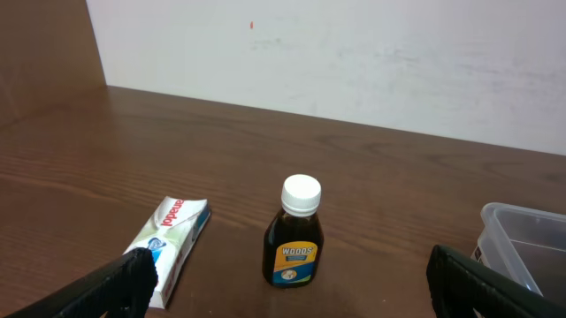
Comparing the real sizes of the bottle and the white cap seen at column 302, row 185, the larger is the bottle.
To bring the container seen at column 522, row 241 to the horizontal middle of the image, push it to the left.
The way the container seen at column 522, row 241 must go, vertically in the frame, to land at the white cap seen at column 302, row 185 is up.
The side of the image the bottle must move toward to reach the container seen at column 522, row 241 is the right.
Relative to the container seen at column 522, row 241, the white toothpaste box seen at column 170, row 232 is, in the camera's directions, 0.318 m left, 0.002 m up and 0.023 m forward.
